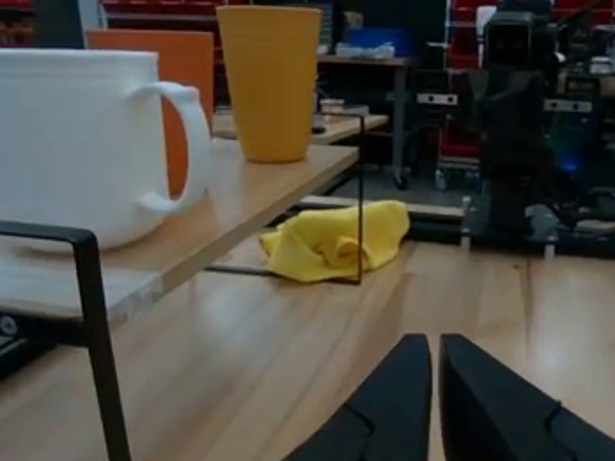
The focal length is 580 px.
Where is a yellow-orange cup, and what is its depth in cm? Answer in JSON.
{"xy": [270, 32], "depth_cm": 46.1}
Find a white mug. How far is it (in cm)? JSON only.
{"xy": [61, 107], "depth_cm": 24.3}
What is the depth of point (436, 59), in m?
3.73
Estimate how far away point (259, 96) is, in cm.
48.1
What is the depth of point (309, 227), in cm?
65.0
